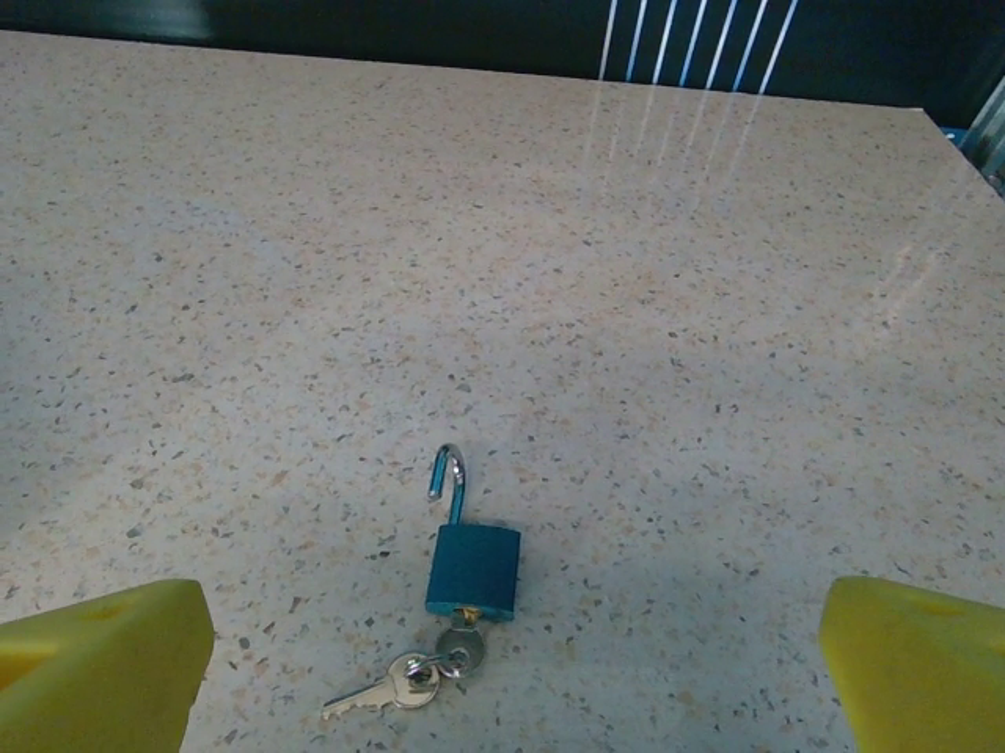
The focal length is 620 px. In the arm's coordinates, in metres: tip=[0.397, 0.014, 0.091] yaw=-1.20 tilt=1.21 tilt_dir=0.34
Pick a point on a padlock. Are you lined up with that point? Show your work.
Padlock: at (471, 567)
Going straight down, the gripper lands at: (486, 741)
Gap right in the image ≈ -0.006 m
Gap up in the image ≈ 0.041 m
Image right, in the arm's axes = (cos(yaw), sin(yaw)) = (cos(-1.20), sin(-1.20)) = (0.362, -0.932)
Image up, in the arm's axes = (-sin(yaw), cos(yaw)) = (0.932, 0.362)
Move = gap right × image right + gap up × image up = -0.006 × (0.362, -0.932) + 0.041 × (0.932, 0.362) = (0.036, 0.020) m
New position = tip + move = (0.397, 0.014) + (0.036, 0.020) = (0.433, 0.034) m
Length of the move = √(0.036² + 0.020²) = 0.041 m
Lined up (within 0.02 m)? 0.041 ≥ 0.02, so no
